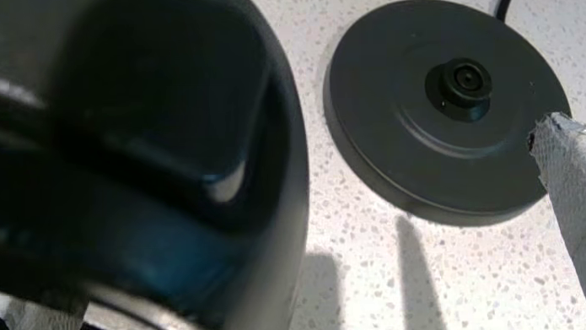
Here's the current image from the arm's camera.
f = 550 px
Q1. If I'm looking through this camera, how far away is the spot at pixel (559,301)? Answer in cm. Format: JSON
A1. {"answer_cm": 27.6}

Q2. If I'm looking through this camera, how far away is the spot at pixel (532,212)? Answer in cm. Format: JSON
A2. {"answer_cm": 29.6}

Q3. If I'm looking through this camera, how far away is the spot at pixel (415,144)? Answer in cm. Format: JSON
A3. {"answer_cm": 28.2}

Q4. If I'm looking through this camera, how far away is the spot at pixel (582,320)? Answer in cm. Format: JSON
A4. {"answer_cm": 27.4}

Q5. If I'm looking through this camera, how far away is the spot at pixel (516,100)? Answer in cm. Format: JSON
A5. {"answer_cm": 30.5}

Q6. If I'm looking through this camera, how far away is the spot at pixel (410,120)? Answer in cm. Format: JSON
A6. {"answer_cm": 28.7}

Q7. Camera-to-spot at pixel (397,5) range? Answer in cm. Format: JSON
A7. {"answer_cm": 32.6}

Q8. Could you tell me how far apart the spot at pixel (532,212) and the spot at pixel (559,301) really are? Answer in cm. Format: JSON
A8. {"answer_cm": 4.8}

